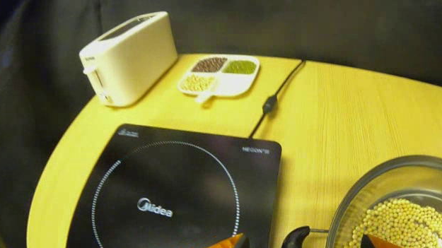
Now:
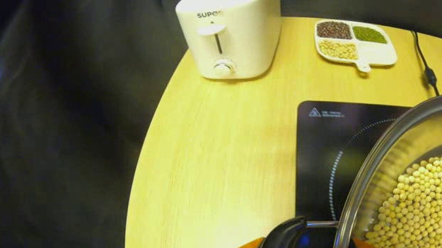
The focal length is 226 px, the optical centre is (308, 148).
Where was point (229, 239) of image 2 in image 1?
out of view
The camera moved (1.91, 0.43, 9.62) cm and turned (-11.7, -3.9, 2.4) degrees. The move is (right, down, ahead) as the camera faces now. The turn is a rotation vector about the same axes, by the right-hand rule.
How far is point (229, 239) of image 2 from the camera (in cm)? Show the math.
Same point in image 1: out of view, so can't triangulate
Estimated depth ≈ 20.1 cm
